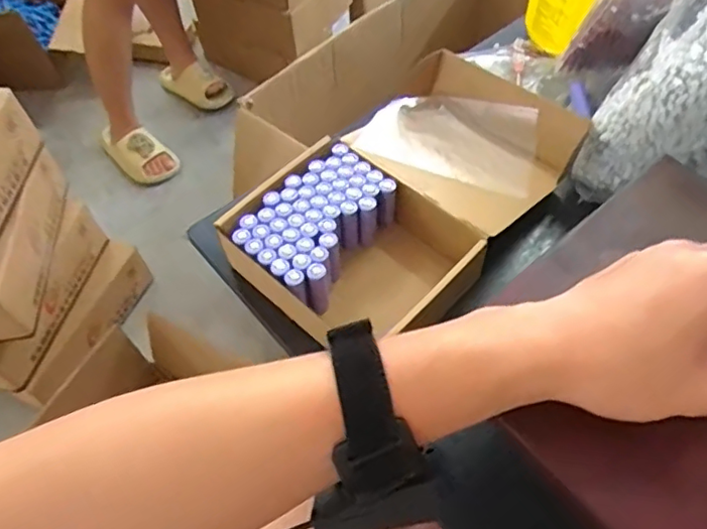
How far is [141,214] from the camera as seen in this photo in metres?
1.452

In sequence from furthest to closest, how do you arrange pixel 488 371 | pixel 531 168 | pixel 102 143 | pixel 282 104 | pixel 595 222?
pixel 102 143 → pixel 282 104 → pixel 531 168 → pixel 595 222 → pixel 488 371

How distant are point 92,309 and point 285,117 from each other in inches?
21.25

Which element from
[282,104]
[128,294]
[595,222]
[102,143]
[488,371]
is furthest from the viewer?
[102,143]

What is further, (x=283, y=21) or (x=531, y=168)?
(x=283, y=21)

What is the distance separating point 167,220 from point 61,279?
450mm

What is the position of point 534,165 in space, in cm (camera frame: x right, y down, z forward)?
(16.0, -8.7, 52.4)

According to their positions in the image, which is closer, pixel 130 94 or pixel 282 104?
pixel 282 104

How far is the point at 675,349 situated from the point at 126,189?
1357mm

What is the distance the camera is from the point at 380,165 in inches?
19.42

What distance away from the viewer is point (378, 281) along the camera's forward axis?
506 millimetres

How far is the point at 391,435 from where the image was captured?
0.254m

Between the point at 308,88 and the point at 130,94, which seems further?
the point at 130,94

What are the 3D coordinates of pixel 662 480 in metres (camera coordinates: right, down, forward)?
(0.142, 0.099, 0.277)

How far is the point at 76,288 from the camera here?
43.68 inches

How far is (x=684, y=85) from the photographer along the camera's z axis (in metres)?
0.401

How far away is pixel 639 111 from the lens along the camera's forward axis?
0.434 meters

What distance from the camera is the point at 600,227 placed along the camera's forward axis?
36.3 cm

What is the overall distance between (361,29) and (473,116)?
23.60 inches

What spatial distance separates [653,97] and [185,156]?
1.232 metres

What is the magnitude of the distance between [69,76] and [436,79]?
1.283 meters

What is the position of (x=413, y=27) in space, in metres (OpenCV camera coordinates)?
(0.118, -0.471, 1.173)

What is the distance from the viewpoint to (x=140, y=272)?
122.4 cm
